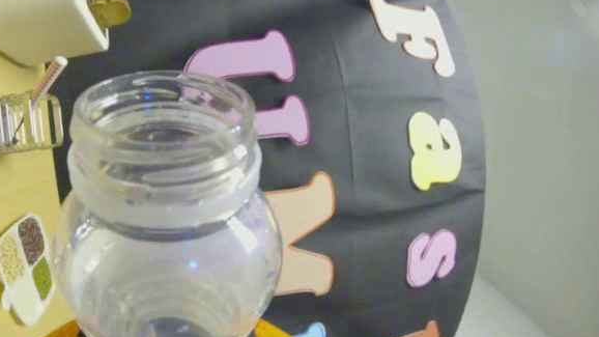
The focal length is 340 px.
Which sits further from the lens, the surface at (283, 124) or the surface at (198, 166)? Reply in plain English. -> Of the surface at (198, 166) and the surface at (283, 124), the more remote from the camera is the surface at (283, 124).
What's the as-the-crow-flies distance from the surface at (324, 301) to the surface at (285, 0), in mm? Reply in plain English. -> The 3D distance between the surface at (324, 301) and the surface at (285, 0) comes to 952 mm.
How far is the surface at (394, 167) beyond the surface at (267, 173) as seen from the camera, in mm? Reply in plain English. -> How much farther the surface at (394, 167) is than the surface at (267, 173) from the camera: 141 mm.
